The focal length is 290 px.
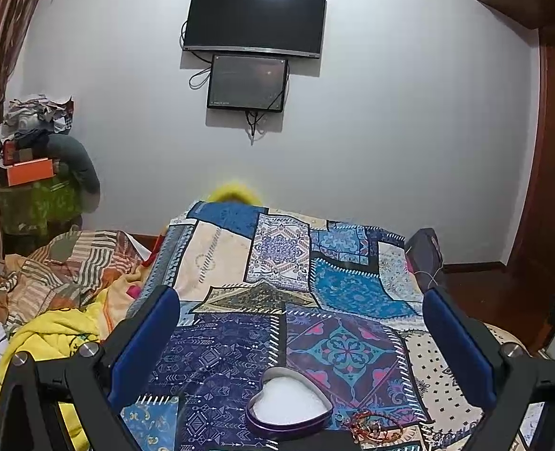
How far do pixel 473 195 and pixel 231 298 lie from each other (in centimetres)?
183.9

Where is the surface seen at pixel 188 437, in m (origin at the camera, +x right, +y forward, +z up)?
(-0.111, 0.267, -0.254)

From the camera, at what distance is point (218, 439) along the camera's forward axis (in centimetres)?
25.9

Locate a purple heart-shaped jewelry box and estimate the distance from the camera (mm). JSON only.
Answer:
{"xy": [288, 405], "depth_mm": 300}

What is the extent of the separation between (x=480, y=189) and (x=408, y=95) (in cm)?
86.1

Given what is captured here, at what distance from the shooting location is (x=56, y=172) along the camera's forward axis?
1.215 meters

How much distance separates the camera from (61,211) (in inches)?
52.22

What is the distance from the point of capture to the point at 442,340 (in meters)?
0.088

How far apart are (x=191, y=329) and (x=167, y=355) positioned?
2.65 inches

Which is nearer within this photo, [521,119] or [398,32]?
[398,32]

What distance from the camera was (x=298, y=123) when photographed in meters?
1.493

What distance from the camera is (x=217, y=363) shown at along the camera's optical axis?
365mm

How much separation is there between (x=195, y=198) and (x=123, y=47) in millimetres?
1023

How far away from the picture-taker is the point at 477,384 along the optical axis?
2.46 inches

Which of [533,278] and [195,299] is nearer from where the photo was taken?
[195,299]

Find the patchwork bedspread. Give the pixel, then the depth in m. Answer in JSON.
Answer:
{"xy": [338, 284], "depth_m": 0.770}

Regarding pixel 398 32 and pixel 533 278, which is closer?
pixel 398 32

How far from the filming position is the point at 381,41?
132.9 centimetres

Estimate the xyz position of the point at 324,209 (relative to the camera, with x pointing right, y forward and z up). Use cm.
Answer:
(27.0, 167.1, 9.4)

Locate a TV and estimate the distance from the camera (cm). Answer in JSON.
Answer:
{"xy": [255, 19], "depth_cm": 122.2}
